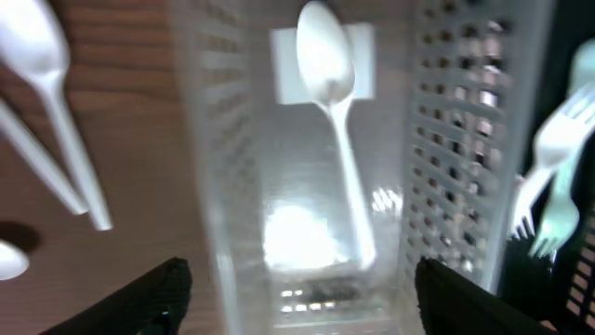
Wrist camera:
Question: A crop window is centered on the spoon at (325,60). To re-center it on the white plastic fork at (564,131), which way should it slide, left or right?
Answer: right

Question: To hold on to the white plastic fork at (564,131) with a single half-width crop, which side should I cut away, left or right?
Answer: left

